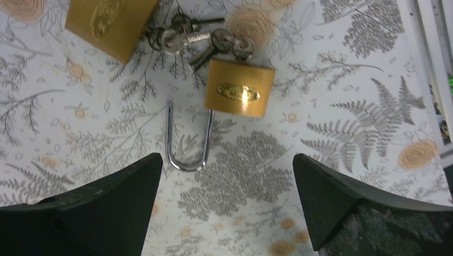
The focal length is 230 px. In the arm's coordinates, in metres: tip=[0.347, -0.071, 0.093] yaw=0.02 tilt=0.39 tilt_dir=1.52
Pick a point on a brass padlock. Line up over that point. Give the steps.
Brass padlock: pixel (240, 81)
Spot straight below the gripper: (225, 115)
Offset right in the image ≈ 0.013 m
Offset up in the image ≈ 0.031 m
Image right, in the arm's axes = (cos(yaw), sin(yaw)) = (cos(0.02), sin(0.02)) = (1.000, 0.020)
Image up, in the arm's axes = (-sin(yaw), cos(yaw)) = (-0.020, 1.000)
Move = offset right × image right + offset up × image up = 0.013 × (1.000, 0.020) + 0.031 × (-0.020, 1.000) = (0.012, 0.031) m
Target = tip + move = (0.347, -0.071) + (0.012, 0.031) = (0.359, -0.040) m
Length of the move = √(0.012² + 0.031²) = 0.033 m
Lined up to begin with (within 0.02 m)? 0.033 ≥ 0.02, so no
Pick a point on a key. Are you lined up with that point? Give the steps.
Key: pixel (220, 45)
Spot straight below the gripper: (225, 115)
Offset right in the image ≈ -0.003 m
Offset up in the image ≈ 0.059 m
Image right, in the arm's axes = (cos(yaw), sin(yaw)) = (cos(0.02), sin(0.02)) = (1.000, 0.020)
Image up, in the arm's axes = (-sin(yaw), cos(yaw)) = (-0.020, 1.000)
Move = offset right × image right + offset up × image up = -0.003 × (1.000, 0.020) + 0.059 × (-0.020, 1.000) = (-0.004, 0.059) m
Target = tip + move = (0.347, -0.071) + (-0.004, 0.059) = (0.343, -0.012) m
Length of the move = √((-0.004)² + 0.059²) = 0.059 m
Lined up (within 0.02 m)? 0.059 ≥ 0.02, so no
